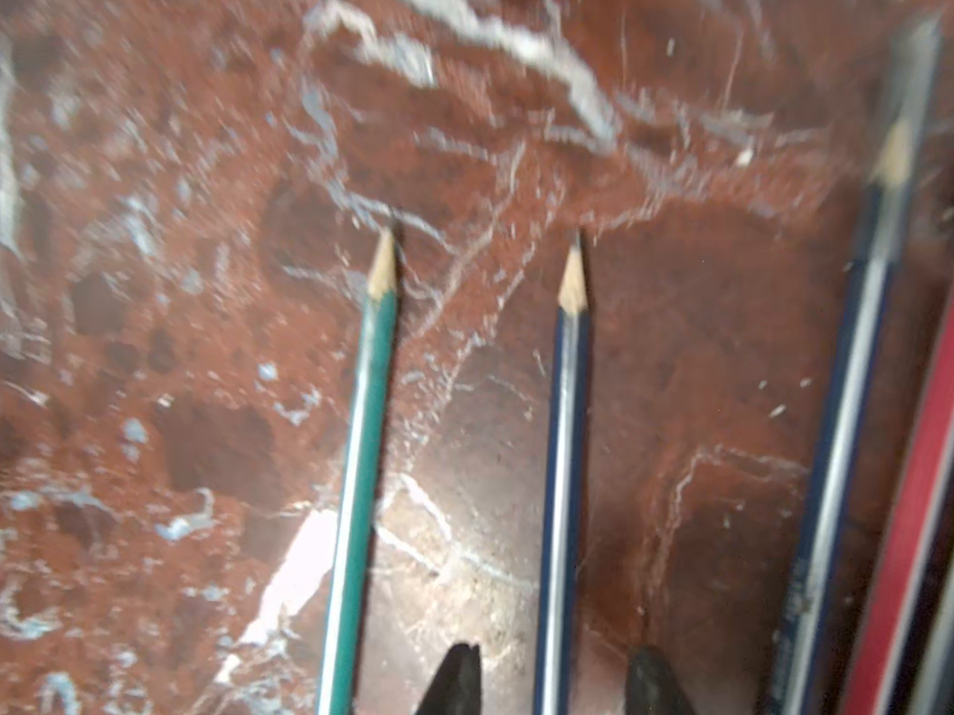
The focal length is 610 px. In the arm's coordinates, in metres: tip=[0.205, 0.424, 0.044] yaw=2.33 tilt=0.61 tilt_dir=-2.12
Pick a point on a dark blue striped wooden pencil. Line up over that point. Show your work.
Dark blue striped wooden pencil: pixel (569, 433)
Spot straight below the gripper: (582, 606)
Gap right in the image ≈ -0.002 m
Gap up in the image ≈ 0.032 m
Image right, in the arm's axes = (cos(yaw), sin(yaw)) = (cos(2.33), sin(2.33)) = (-0.688, 0.725)
Image up, in the arm's axes = (-sin(yaw), cos(yaw)) = (-0.725, -0.688)
Move = gap right × image right + gap up × image up = -0.002 × (-0.688, 0.725) + 0.032 × (-0.725, -0.688) = (-0.022, -0.023) m
Goal = tip + move = (0.205, 0.424) + (-0.022, -0.023) = (0.183, 0.401) m
Distance to move = √((-0.022)² + (-0.023)²) = 0.032 m
Lined up before the move (within 0.02 m)? 0.032 ≥ 0.02, so no
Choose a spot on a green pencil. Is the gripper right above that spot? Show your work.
Green pencil: pixel (363, 433)
Spot straight below the gripper: (582, 606)
Gap right in the image ≈ -0.047 m
Gap up in the image ≈ 0.032 m
Image right, in the arm's axes = (cos(yaw), sin(yaw)) = (cos(2.33), sin(2.33)) = (-0.688, 0.725)
Image up, in the arm's axes = (-sin(yaw), cos(yaw)) = (-0.725, -0.688)
Move = gap right × image right + gap up × image up = -0.047 × (-0.688, 0.725) + 0.032 × (-0.725, -0.688) = (0.009, -0.056) m
Goal = tip + move = (0.205, 0.424) + (0.009, -0.056) = (0.214, 0.368) m
Distance to move = √(0.009² + (-0.056)²) = 0.057 m
Lined up (within 0.02 m)? 0.057 ≥ 0.02, so no
